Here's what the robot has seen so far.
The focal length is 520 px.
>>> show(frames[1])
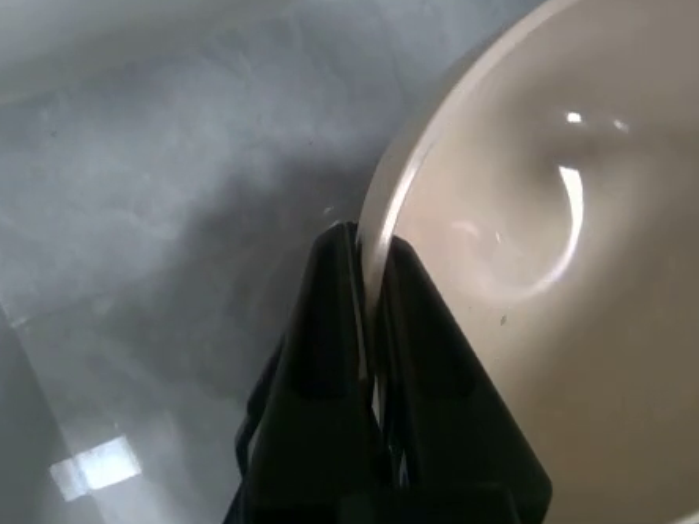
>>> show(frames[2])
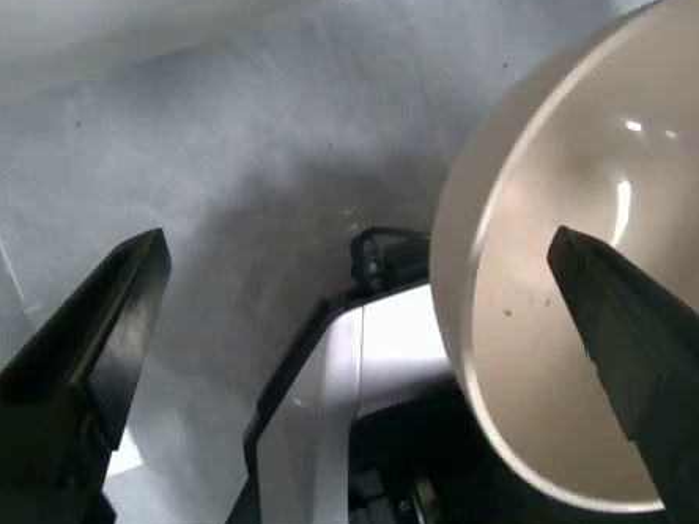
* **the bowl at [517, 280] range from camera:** 21 cm.
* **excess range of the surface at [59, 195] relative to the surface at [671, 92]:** 40 cm.
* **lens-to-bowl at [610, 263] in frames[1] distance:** 19 cm.
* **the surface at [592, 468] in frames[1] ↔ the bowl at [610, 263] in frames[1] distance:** 7 cm.
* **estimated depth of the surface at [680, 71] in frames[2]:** 17 cm.
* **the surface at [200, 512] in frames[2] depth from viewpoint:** 70 cm.
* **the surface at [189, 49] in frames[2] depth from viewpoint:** 57 cm.
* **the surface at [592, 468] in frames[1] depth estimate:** 17 cm.
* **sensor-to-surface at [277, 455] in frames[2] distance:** 46 cm.
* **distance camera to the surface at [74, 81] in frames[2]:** 54 cm.
